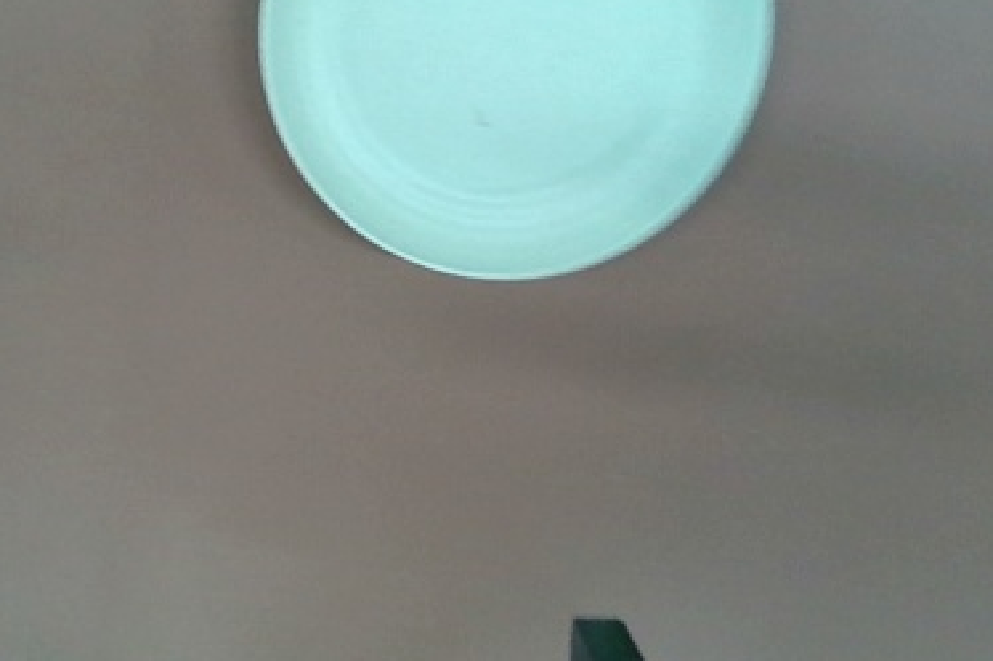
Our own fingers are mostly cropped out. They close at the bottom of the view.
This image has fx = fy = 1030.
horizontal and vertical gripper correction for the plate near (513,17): 9.1cm right, 13.8cm up.
